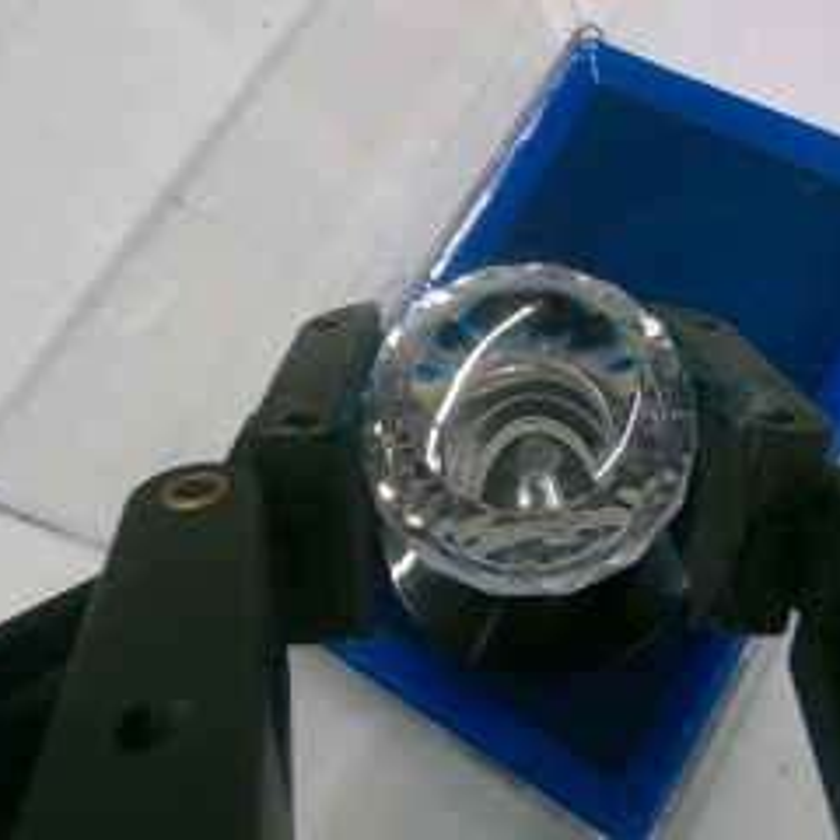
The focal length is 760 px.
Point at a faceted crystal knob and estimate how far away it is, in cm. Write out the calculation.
Location: (526, 393)
Endpoints: (530, 267), (530, 593)
Size in pixels = 593 - 267 = 326 px
Physical size ~ 4.1 cm
Depth = focal length * physical size / size in pixels = 760 * 4.1 / 326 = 9.6 cm
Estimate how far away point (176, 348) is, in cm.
17.0
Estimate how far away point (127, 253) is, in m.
0.179
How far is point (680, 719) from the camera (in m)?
0.123
